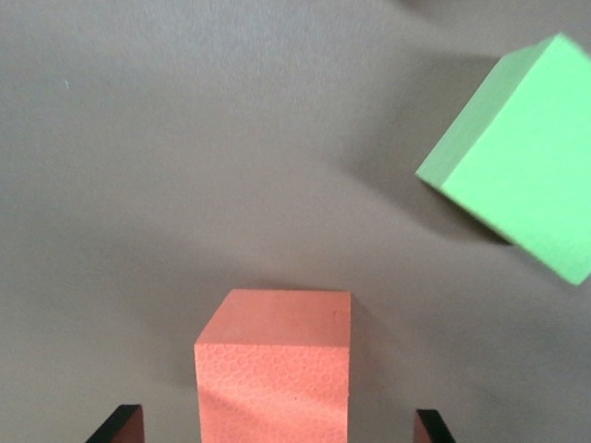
Query: If a scanner read this picture from top to bottom, which of the pink block at 271,351 or the green block at 556,153 would get scanned last?
Options: the green block | the pink block
Result: the pink block
Query: Along the camera's left-right direction, which way would the pink block at 271,351 have to move to get farther from the green block at 556,153: left or right?
Options: right | left
Result: left
Query: In this photo, which edge of the green block at 556,153 faces toward the pink block at 271,351: left or right?
Options: left | right
Result: left
